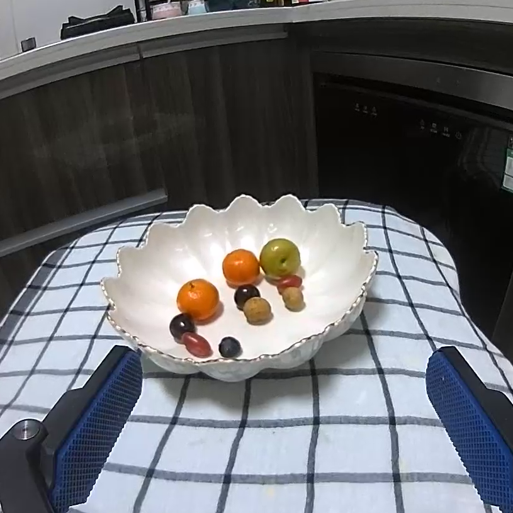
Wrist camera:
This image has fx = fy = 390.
### If the dishwasher slid into the green apple, which way would the green apple get knocked from the camera's view, right or left?
Left.

### If the image were flipped so that left becomes right, which side of the green apple would the dishwasher be on, right or left?
Left.

### Suppose the image is mirrored top-to-bottom; is the dishwasher then positioned lower in it than the green apple?
Yes.

